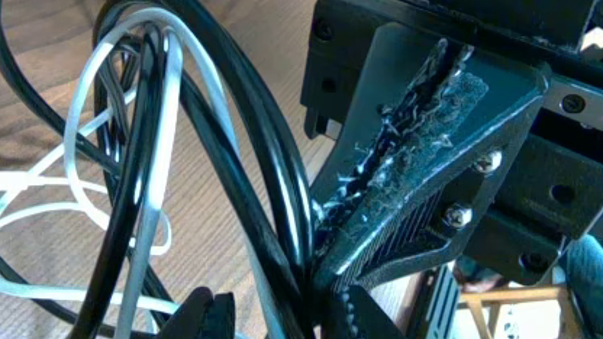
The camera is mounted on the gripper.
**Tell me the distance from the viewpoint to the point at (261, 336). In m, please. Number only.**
0.374

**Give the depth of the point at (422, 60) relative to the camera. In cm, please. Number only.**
12.2

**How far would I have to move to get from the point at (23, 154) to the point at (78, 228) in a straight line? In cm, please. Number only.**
5.2

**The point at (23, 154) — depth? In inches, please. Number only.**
9.9

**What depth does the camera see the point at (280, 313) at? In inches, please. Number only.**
3.6

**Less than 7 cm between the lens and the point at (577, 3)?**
No.

